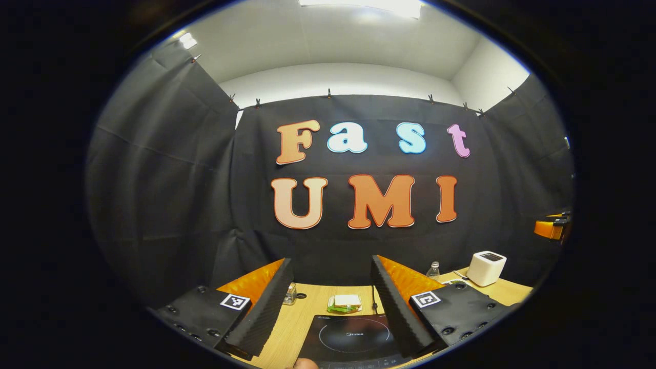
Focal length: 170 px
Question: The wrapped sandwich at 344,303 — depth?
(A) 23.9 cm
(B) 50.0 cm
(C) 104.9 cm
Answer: B

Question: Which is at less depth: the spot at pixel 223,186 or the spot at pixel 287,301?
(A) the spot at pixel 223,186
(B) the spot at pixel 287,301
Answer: B

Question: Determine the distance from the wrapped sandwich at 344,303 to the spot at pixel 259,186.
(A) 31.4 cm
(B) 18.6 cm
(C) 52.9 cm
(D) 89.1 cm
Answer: D

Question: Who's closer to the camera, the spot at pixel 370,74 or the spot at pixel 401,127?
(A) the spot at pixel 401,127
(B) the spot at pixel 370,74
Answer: A

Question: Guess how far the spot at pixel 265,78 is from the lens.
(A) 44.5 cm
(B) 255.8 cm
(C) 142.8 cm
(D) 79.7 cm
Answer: C

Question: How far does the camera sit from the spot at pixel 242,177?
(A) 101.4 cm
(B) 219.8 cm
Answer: A

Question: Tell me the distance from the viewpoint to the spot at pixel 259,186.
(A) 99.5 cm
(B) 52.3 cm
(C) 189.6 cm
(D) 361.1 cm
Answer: A

